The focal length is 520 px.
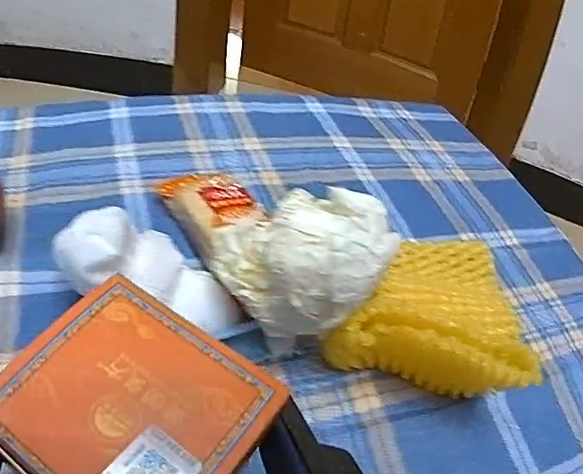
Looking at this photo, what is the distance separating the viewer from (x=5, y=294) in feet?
0.683

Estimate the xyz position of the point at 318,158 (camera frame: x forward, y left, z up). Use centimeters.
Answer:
(34.7, -1.9, 5.2)

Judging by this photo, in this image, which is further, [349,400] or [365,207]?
[349,400]

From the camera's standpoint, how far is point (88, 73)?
4.716ft

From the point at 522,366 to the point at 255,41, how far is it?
5.393 ft

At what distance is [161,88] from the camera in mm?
1446

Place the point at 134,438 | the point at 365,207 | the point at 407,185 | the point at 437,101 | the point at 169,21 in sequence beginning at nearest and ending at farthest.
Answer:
the point at 134,438 < the point at 365,207 < the point at 407,185 < the point at 169,21 < the point at 437,101

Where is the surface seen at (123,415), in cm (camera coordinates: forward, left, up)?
(8.1, 2.7, -3.0)

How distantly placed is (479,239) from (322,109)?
0.522 ft

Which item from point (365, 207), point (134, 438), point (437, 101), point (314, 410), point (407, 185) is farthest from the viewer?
point (437, 101)

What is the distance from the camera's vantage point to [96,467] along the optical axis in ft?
0.241

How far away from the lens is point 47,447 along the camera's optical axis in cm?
7.3

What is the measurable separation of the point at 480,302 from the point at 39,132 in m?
0.282

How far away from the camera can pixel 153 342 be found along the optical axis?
0.092 meters

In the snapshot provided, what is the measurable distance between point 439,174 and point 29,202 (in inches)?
10.85

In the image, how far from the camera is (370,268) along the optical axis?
0.169m

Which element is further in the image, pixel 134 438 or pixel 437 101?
pixel 437 101

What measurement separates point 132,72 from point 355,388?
1.410 m

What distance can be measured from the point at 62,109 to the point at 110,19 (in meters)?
1.172

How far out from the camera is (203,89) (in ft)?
4.704

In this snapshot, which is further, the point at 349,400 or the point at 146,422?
the point at 349,400

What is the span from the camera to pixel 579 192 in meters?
1.398

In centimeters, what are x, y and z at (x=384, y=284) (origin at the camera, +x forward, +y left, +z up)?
(20.3, -3.7, -1.8)
